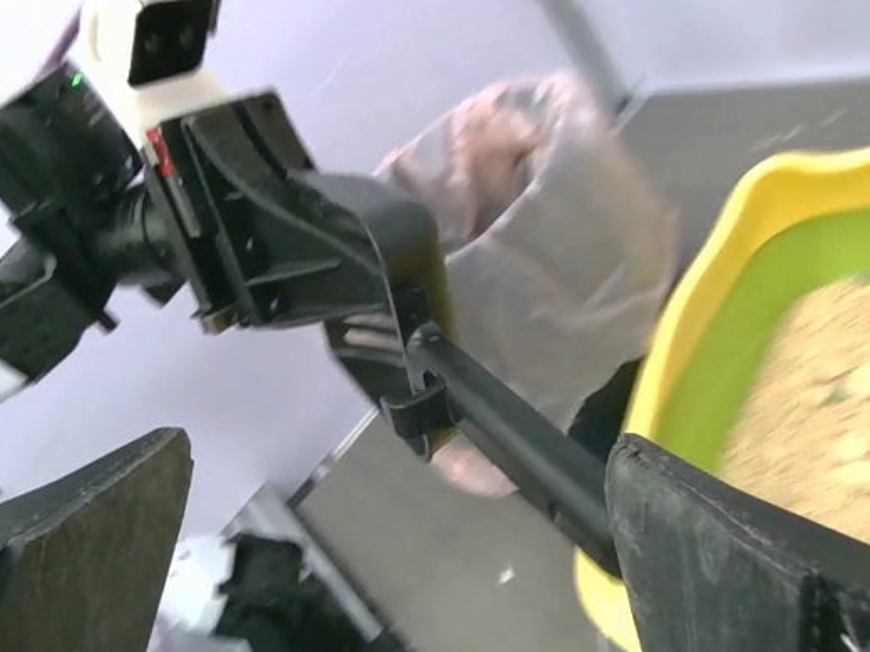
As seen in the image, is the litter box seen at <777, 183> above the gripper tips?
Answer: yes
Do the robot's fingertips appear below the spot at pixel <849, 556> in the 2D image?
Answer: no
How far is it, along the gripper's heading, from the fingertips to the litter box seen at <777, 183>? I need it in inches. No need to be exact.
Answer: 13 inches
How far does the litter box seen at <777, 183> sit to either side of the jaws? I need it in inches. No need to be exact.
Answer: 10 inches right
